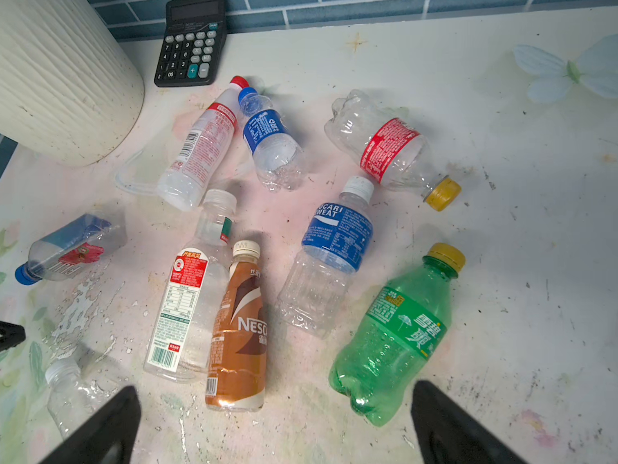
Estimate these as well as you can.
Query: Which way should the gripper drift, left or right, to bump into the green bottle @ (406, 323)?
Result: right
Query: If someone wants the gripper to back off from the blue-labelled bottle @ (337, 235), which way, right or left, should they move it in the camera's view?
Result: left
